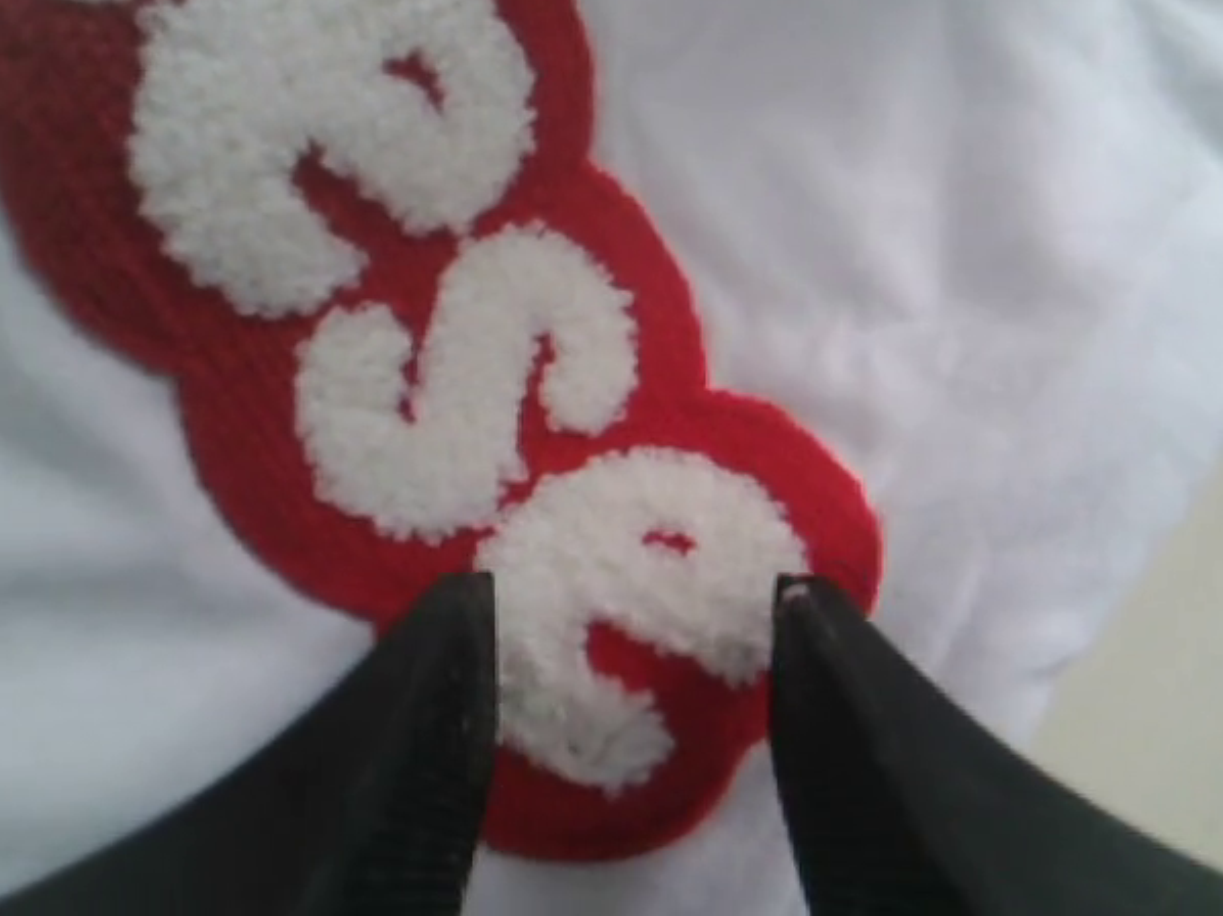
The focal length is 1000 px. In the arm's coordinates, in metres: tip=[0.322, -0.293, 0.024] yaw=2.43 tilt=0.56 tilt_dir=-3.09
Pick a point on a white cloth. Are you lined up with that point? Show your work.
White cloth: at (964, 180)
Where the gripper would land: (623, 637)
Offset right in the image ~ 0.060 m
Offset up in the image ~ 0.064 m
Image right, in the arm's axes = (cos(yaw), sin(yaw)) = (cos(2.43), sin(2.43)) = (-0.757, 0.653)
Image up, in the arm's axes = (-sin(yaw), cos(yaw)) = (-0.653, -0.757)
Move = offset right * image right + offset up * image up = 0.060 * (-0.757, 0.653) + 0.064 * (-0.653, -0.757) = (-0.087, -0.009) m
Target = tip + move = (0.322, -0.293) + (-0.087, -0.009) = (0.235, -0.302) m
Distance to move = sqrt((-0.087)**2 + (-0.009)**2) = 0.087 m
Lined up (within 0.02 m)? 0.087 >= 0.02, so no
